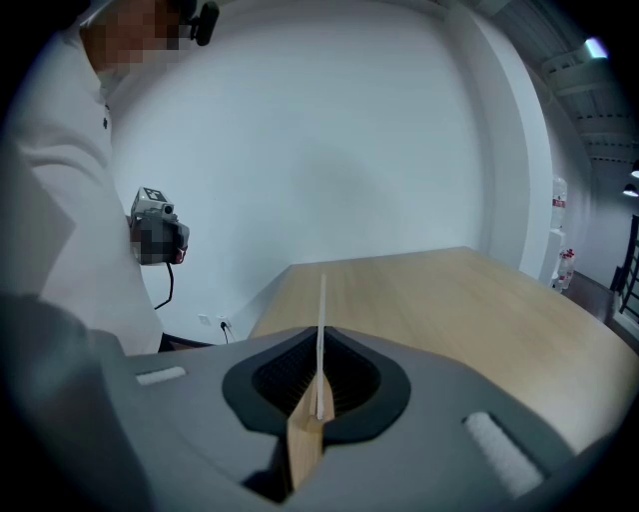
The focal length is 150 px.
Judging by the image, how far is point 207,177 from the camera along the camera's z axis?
64.7cm

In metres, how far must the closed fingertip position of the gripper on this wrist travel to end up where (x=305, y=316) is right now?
0.305

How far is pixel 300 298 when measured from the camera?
18.66 inches

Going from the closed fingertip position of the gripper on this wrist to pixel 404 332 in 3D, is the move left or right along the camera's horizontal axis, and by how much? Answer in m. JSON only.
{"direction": "right", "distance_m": 0.192}

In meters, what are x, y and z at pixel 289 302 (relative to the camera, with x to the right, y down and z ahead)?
(-0.098, 0.152, 0.457)

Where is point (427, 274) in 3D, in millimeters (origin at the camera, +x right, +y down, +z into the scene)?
(399, 76, 491)

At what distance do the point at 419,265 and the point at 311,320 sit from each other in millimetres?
503

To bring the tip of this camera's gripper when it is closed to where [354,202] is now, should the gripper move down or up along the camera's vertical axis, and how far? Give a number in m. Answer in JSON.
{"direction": "up", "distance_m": 0.290}

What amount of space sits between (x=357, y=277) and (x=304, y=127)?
695 mm

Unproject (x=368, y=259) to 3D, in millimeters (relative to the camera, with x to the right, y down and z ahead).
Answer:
(235, 26, 711)

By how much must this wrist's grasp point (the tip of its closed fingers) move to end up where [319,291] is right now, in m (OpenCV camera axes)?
(0.006, 0.072, 0.390)

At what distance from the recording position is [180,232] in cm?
24.6

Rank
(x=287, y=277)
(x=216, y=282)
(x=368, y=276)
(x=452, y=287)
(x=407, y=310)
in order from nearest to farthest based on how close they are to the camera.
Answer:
1. (x=407, y=310)
2. (x=452, y=287)
3. (x=368, y=276)
4. (x=287, y=277)
5. (x=216, y=282)

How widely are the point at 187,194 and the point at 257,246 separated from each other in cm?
54.3

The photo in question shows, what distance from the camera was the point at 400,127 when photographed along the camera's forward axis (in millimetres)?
537

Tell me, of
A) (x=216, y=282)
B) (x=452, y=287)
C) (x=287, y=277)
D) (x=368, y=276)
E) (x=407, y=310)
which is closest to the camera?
(x=407, y=310)

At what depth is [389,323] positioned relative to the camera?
0.318 metres

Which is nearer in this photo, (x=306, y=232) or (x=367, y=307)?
(x=367, y=307)

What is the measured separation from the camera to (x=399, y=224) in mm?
683

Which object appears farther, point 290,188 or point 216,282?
point 216,282

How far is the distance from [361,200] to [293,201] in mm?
318

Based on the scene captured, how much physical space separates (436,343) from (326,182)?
2.230 feet

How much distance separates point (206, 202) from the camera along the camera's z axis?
69.0cm

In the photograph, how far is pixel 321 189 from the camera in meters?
0.653

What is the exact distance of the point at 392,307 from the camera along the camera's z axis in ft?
1.213

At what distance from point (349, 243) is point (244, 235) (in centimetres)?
54.4

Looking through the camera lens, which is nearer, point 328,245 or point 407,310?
point 407,310
